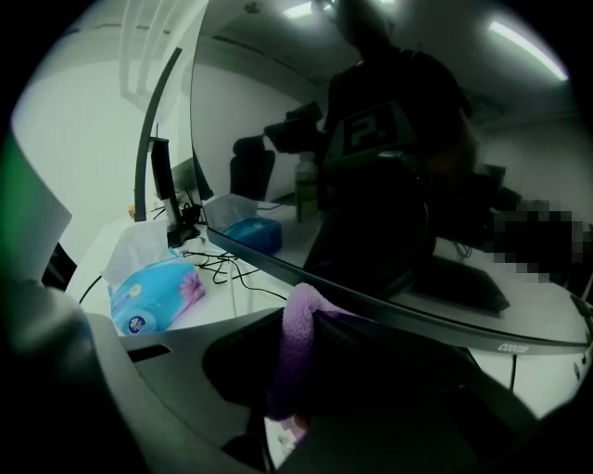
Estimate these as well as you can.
Question: For my depth test, please say which of the surface at column 258, row 284 and the surface at column 214, row 309 is the farther object.
Answer: the surface at column 258, row 284

Question: Distance between the surface at column 192, row 260 and the surface at column 258, row 284 please
Answer: 7.6 inches

Question: What is the depth value of the surface at column 192, row 260?
Answer: 11.5 inches

Question: Could you work out the distance between the surface at column 246, row 277 and the surface at column 214, row 309?
Answer: 3.4 inches

